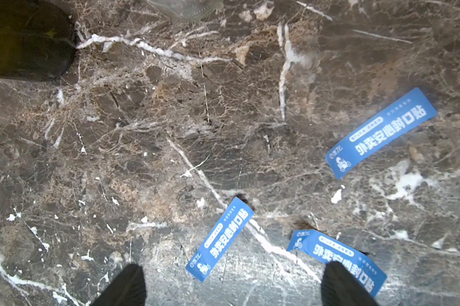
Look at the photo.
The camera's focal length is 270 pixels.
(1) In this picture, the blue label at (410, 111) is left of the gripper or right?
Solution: Right
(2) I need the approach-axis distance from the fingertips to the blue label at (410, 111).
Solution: 0.106 m
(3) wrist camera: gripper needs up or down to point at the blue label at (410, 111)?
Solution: Up
